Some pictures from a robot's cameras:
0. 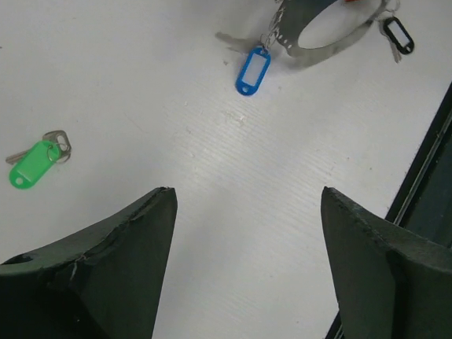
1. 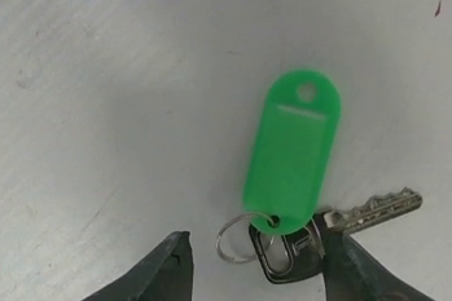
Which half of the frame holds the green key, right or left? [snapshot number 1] Right
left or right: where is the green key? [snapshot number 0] Left
